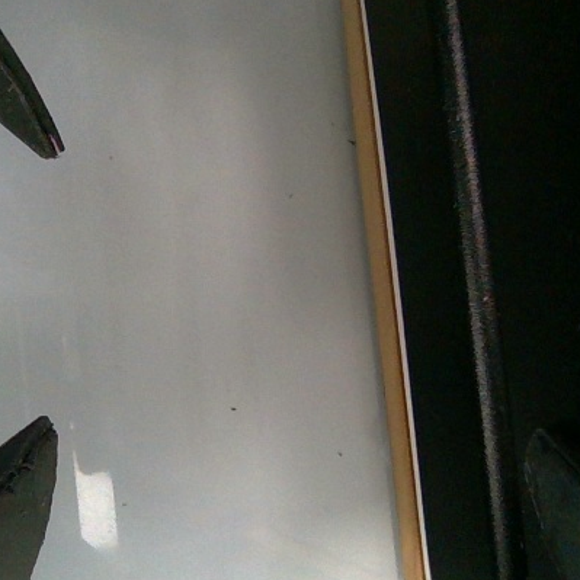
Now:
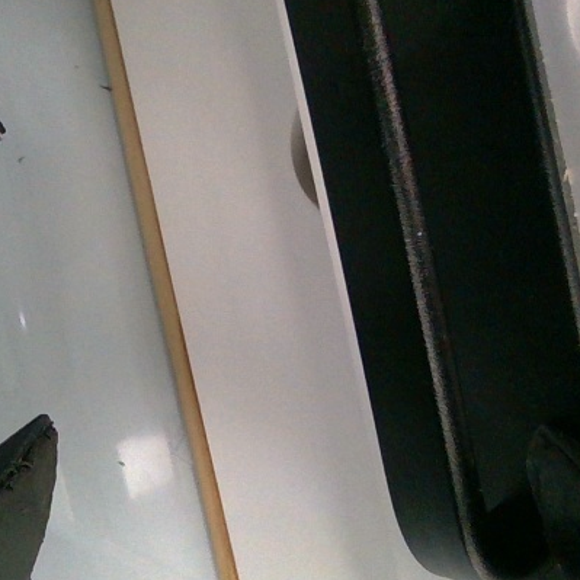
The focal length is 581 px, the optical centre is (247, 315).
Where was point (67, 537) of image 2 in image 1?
[296, 507]
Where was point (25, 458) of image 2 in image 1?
on the gripper
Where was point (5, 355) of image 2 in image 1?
[268, 351]
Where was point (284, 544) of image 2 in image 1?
hidden
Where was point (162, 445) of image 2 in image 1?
[367, 444]
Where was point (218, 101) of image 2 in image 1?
hidden
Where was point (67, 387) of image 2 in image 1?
[307, 384]
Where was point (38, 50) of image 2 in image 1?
[310, 111]
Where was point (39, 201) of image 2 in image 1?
[301, 231]
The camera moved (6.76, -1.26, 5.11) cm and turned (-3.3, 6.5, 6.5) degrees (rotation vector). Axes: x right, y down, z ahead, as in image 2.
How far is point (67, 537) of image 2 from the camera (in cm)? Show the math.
Match in image 1: (296, 507)
Lens distortion: small
Without the rotation = (296, 507) rotated by (3.3, -6.5, -6.5) degrees = (249, 467)
Parallax in x = 249 - 67 = 182 px
Pixels from centre = 249 - 247 = 2 px
Depth = (focal length * move right - pixels from centre * move ahead) / parallax = (581 * 6.76 - 2 * 5.11) / 182 = (3927.56 - 10.22) / 182 = 3917.34 / 182 = 21.5 cm
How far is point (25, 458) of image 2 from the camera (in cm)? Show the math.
Match in image 1: it moves with the camera, so can't triangulate
Depth ~ 8.6 cm
